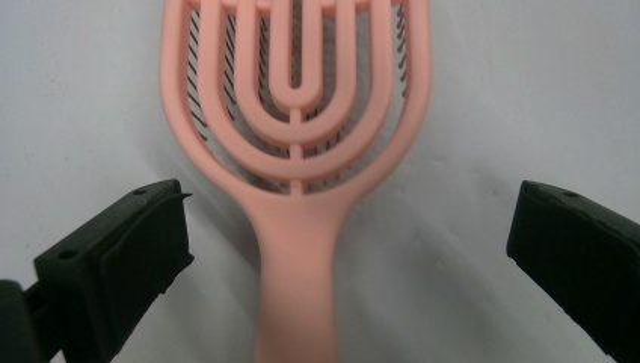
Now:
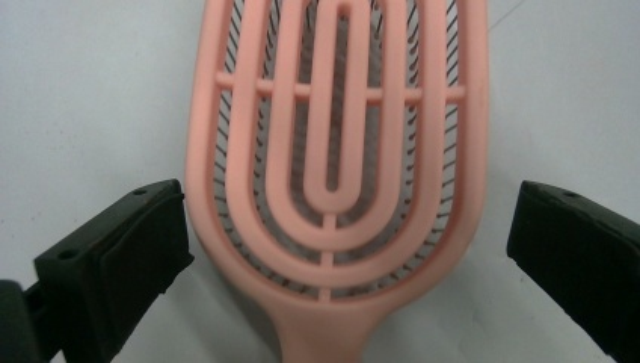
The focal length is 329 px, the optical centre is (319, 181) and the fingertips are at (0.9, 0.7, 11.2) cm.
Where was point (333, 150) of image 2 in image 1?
[295, 56]
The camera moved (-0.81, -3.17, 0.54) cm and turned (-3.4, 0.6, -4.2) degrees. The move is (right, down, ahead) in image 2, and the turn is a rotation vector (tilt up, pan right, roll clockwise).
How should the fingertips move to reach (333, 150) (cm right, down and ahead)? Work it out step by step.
Same point in image 1: (295, 56)
Lens distortion: small
Without the rotation = (295, 56) rotated by (3.4, -0.6, 4.2) degrees = (301, 31)
Parallax in y = 31 - 150 = -119 px
Pixels from centre = 31 - 181 = -150 px
Depth = (focal length · move down - pixels from centre · move ahead) / parallax = (329 · (-3.17) - (-150) · 0.54) / (-119) = (-1042.93 - (-81)) / (-119) = -961.93 / (-119) = 8.1 cm
Right of the camera = (x - centre x) · depth / focal length = (333 - 319) · 8.1 / 329 = 0.3 cm
Down from the camera = (y - centre y) · depth / focal length = (150 - 181) · 8.1 / 329 = -0.8 cm
From the fingertips = (right, down, depth) - fingertips = (0.3, -0.8, 8.1) - (0.9, 0.7, 11.2) = (-0.6, -1.5, -3.1) cm
Is that point where the fingertips would close? no
